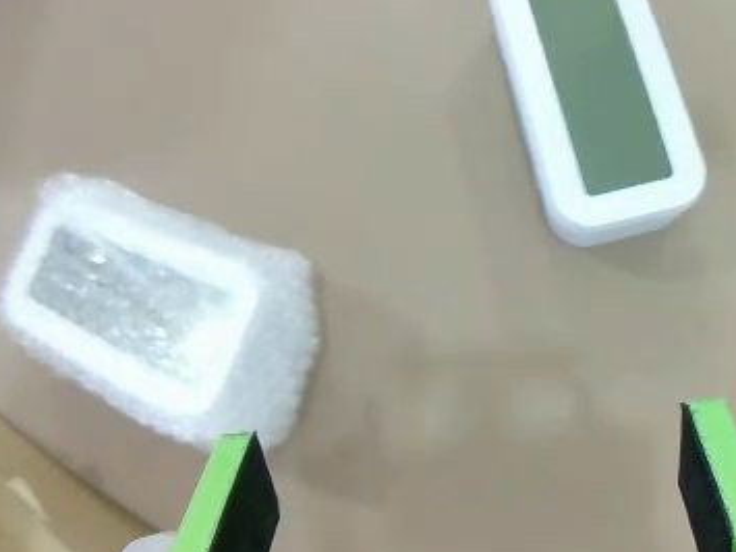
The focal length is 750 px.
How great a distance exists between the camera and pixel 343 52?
387 mm

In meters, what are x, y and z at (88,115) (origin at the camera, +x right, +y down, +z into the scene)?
(-0.164, -0.090, 0.411)

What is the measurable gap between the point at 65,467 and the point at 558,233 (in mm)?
285

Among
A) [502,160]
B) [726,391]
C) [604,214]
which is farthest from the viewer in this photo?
[502,160]

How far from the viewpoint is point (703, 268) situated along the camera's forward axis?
0.335 metres

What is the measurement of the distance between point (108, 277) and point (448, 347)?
16.0 centimetres

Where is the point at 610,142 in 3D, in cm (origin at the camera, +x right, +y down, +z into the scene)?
(10.4, -5.7, 30.8)

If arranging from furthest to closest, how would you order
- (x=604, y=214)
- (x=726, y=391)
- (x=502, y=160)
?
(x=502, y=160), (x=726, y=391), (x=604, y=214)

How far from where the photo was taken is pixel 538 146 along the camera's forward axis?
0.315 m

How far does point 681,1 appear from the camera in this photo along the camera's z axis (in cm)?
35.7

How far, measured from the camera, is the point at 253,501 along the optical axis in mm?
139

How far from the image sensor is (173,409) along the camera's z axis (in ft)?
0.967

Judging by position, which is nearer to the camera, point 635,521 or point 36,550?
point 635,521

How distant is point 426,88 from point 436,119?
0.059 ft

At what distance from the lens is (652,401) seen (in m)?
0.330

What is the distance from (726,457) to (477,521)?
23.4 centimetres

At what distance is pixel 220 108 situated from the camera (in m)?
0.395

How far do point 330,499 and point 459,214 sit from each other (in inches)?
5.93

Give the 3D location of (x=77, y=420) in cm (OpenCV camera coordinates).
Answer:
(-15.8, 7.8, 38.3)

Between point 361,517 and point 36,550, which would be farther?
point 36,550

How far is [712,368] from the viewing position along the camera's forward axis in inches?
12.88

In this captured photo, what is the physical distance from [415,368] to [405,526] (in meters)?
0.076
